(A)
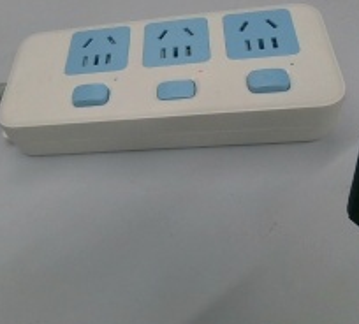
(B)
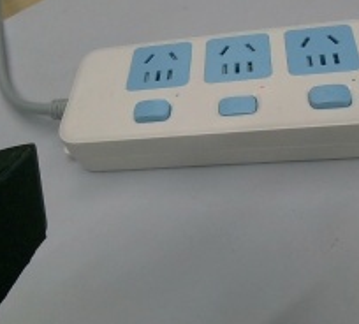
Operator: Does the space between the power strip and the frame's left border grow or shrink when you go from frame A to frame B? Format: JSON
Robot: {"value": "grow"}
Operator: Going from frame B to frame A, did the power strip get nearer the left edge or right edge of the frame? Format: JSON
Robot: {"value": "left edge"}
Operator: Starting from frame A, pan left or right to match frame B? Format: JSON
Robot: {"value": "left"}
